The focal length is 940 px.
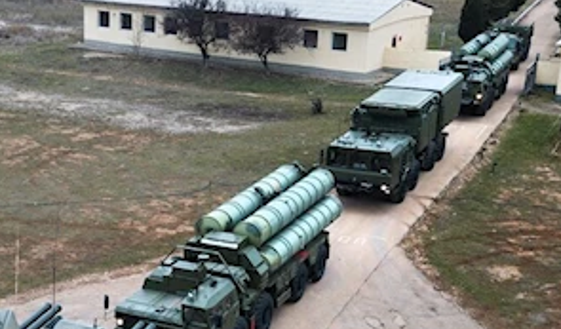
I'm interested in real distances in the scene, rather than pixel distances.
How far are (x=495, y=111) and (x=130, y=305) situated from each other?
1003 inches

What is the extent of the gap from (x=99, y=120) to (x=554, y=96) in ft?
63.2

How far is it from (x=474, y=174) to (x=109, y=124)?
1315 centimetres

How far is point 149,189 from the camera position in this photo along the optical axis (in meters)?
26.9

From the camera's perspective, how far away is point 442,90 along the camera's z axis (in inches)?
1160

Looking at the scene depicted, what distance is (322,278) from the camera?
21358 millimetres

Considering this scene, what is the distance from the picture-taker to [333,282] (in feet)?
70.0

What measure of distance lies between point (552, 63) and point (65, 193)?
24317 mm

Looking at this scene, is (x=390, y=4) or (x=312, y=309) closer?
(x=312, y=309)

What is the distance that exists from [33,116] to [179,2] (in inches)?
531

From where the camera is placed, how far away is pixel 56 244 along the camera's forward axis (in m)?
22.4

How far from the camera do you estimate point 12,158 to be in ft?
96.7

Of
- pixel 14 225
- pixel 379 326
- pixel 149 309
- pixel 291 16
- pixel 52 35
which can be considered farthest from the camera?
pixel 52 35

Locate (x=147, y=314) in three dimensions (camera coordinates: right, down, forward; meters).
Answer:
(-2.27, 2.57, 15.98)

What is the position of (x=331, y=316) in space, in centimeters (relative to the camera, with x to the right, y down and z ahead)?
(104, 312, 1950)

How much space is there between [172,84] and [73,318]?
2507 centimetres

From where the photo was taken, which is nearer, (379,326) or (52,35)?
(379,326)

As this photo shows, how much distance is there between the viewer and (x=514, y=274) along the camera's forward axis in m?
22.1

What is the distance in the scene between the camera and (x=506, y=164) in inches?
1230

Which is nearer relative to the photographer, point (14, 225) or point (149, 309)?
point (149, 309)

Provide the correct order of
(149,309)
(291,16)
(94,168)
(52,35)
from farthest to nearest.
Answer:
(52,35) > (291,16) > (94,168) > (149,309)

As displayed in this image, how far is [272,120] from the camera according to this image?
119ft

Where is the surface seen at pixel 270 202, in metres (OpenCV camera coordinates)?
(-0.20, 0.77, 19.30)
